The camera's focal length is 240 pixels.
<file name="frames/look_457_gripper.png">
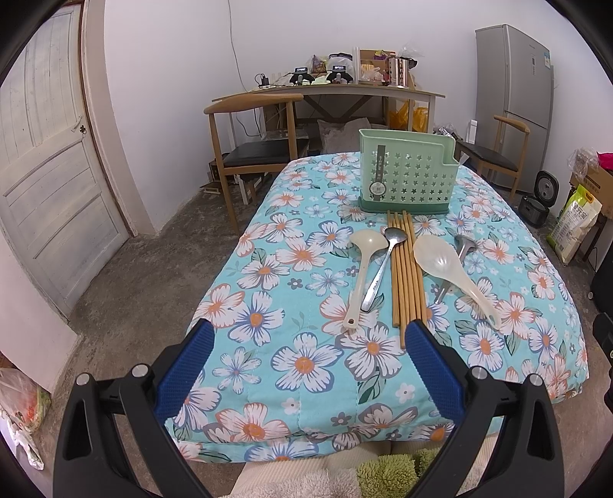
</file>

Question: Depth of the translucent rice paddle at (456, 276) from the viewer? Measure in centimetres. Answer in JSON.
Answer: {"answer_cm": 25.5}

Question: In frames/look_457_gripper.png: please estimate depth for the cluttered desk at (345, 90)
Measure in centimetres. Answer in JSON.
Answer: {"answer_cm": 89.9}

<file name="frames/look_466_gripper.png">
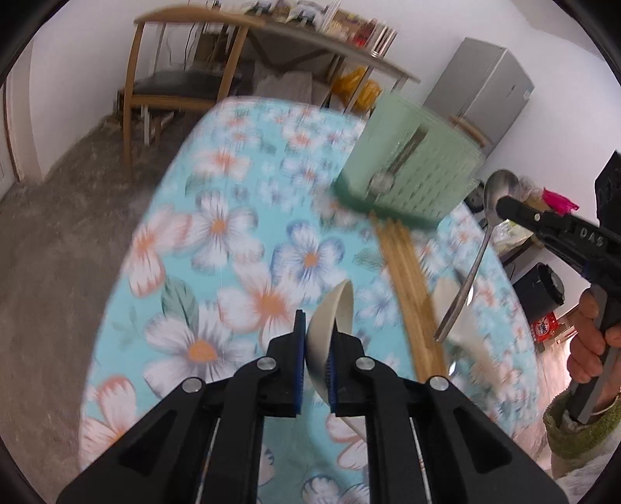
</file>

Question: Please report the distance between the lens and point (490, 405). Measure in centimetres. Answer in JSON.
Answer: {"answer_cm": 16.6}

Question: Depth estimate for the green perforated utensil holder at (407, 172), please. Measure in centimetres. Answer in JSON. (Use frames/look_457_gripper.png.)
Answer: {"answer_cm": 34.6}

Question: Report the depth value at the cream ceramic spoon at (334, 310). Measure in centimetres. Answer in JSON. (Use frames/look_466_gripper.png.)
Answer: {"answer_cm": 10.5}

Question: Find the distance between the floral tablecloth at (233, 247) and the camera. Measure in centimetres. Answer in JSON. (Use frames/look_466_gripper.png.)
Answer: {"answer_cm": 16.3}

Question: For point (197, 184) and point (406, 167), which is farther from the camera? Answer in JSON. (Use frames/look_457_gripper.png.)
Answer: {"answer": "point (197, 184)"}

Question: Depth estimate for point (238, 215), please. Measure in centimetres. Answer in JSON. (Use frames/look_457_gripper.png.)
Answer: {"answer_cm": 138.0}

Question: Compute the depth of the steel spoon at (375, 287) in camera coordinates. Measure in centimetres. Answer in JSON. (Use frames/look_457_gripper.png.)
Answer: {"answer_cm": 27.2}

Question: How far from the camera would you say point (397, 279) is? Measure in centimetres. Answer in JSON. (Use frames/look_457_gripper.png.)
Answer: {"answer_cm": 27.5}

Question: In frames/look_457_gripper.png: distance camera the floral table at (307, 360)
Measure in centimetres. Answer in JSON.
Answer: {"answer_cm": 21.0}

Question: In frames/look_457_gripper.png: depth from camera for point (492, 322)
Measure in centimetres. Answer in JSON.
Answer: {"answer_cm": 20.4}

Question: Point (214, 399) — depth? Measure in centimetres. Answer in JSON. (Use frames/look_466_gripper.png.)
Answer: {"answer_cm": 6.5}

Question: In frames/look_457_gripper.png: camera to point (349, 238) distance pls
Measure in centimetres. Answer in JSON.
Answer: {"answer_cm": 32.0}

